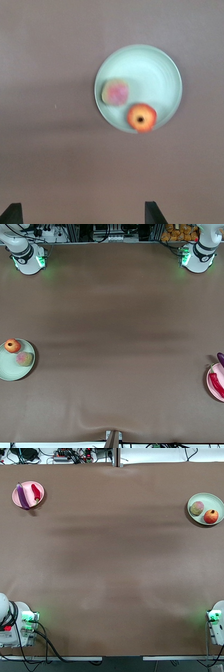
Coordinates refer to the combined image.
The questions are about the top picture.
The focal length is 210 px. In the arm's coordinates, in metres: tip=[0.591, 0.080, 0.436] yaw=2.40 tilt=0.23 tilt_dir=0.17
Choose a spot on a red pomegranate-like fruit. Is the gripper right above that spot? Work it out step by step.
Red pomegranate-like fruit: pixel (141, 117)
Spot straight below the gripper: (114, 105)
Gap right in the image: about 0.074 m
Gap up in the image: about -0.027 m
Image right, in the arm's axes = (cos(yaw), sin(yaw)) = (cos(2.40), sin(2.40)) = (-0.737, 0.675)
Image up, in the arm's axes = (-sin(yaw), cos(yaw)) = (-0.675, -0.737)
Move = gap right * image right + gap up * image up = 0.074 * (-0.737, 0.675) + (-0.027) * (-0.675, -0.737) = (-0.036, 0.070) m
New position = tip + move = (0.591, 0.080) + (-0.036, 0.070) = (0.555, 0.150) m
Distance to move = sqrt((-0.036)^2 + 0.070^2) = 0.079 m
Lined up (within 0.02 m)? 0.079 >= 0.02, so no
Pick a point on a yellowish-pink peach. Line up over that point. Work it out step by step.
Yellowish-pink peach: pixel (115, 92)
Spot straight below the gripper: (114, 105)
Gap right in the image: about 0.004 m
Gap up in the image: about 0.037 m
Image right, in the arm's axes = (cos(yaw), sin(yaw)) = (cos(2.40), sin(2.40)) = (-0.737, 0.675)
Image up, in the arm's axes = (-sin(yaw), cos(yaw)) = (-0.675, -0.737)
Move = gap right * image right + gap up * image up = 0.004 * (-0.737, 0.675) + 0.037 * (-0.675, -0.737) = (-0.028, -0.025) m
New position = tip + move = (0.591, 0.080) + (-0.028, -0.025) = (0.563, 0.055) m
Distance to move = sqrt((-0.028)^2 + (-0.025)^2) = 0.038 m
Lined up already (within 0.02 m)? 0.038 >= 0.02, so no
